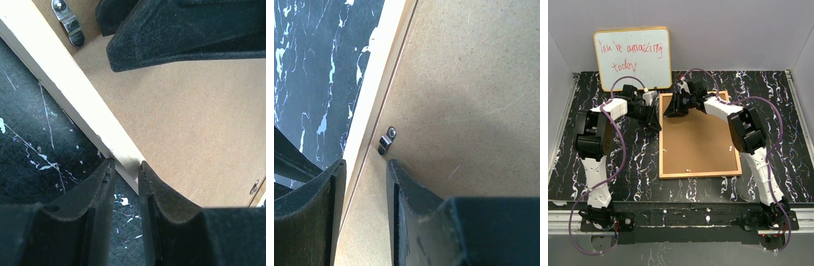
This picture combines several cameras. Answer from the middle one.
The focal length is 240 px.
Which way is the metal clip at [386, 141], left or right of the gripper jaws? Right, no doubt.
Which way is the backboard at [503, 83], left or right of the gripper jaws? Right, no doubt.
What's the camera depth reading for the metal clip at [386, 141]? Its depth is about 6.0 in.
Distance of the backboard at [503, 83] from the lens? Maybe 3.7 in.
